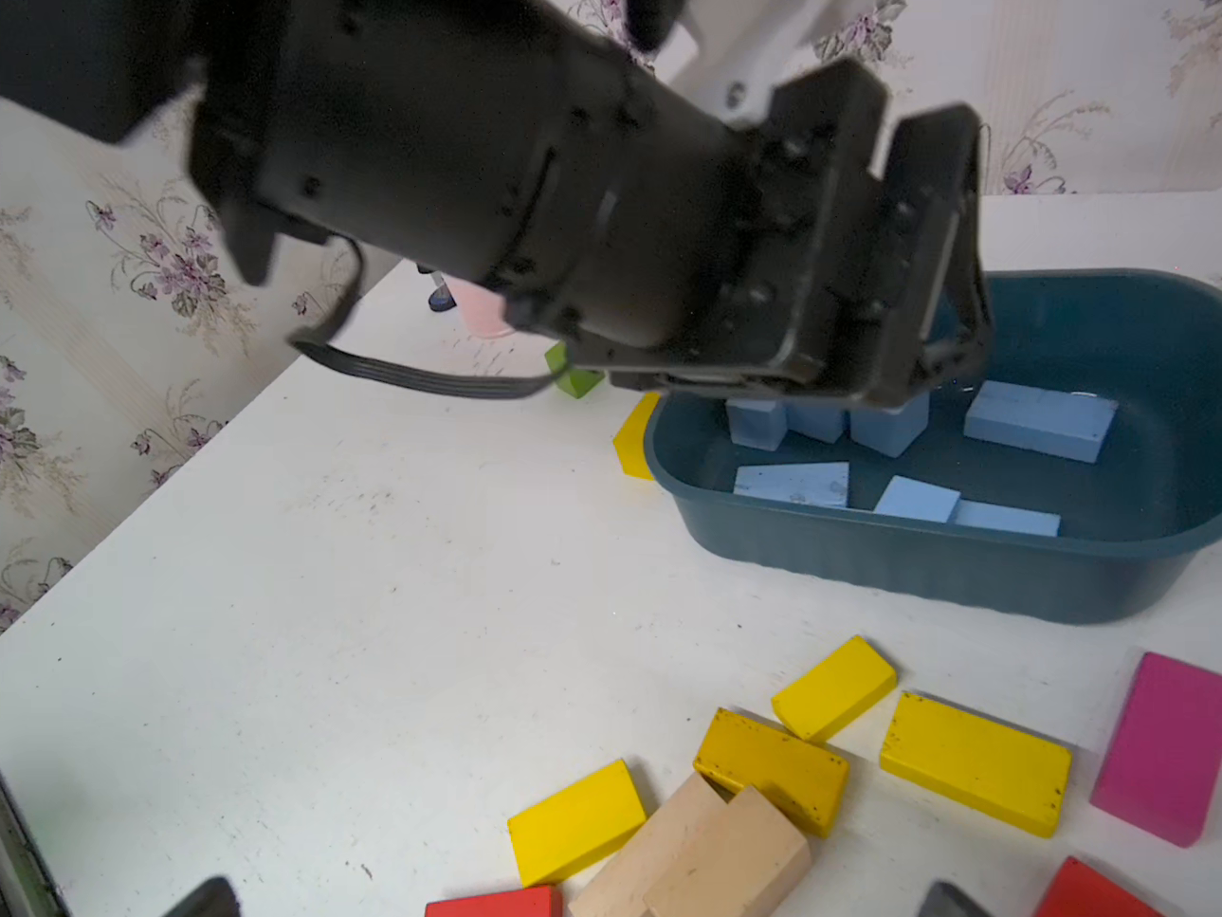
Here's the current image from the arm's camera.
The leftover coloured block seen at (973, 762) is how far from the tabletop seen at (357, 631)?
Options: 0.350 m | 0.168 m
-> 0.350 m
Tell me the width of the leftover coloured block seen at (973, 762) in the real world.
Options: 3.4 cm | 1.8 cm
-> 3.4 cm
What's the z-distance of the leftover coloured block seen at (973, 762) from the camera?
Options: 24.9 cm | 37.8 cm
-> 24.9 cm
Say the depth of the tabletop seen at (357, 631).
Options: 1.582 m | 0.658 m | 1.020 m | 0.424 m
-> 0.424 m
